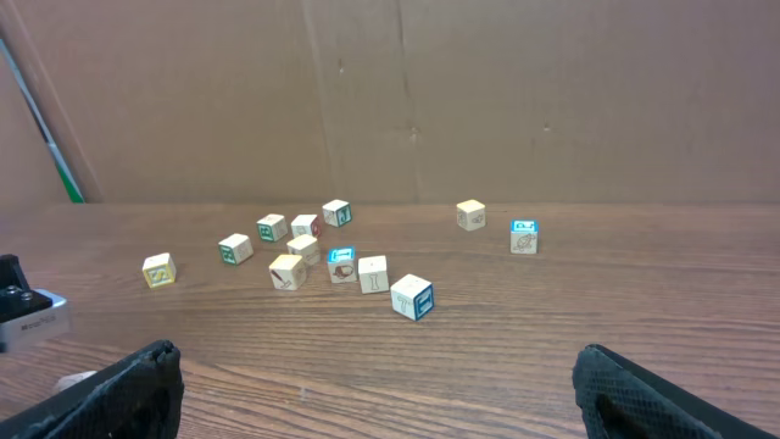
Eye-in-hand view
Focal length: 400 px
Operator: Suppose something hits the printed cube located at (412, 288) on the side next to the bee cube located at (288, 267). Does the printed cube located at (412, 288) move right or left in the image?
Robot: right
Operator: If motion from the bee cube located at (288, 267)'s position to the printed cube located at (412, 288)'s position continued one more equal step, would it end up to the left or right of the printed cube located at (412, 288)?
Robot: right
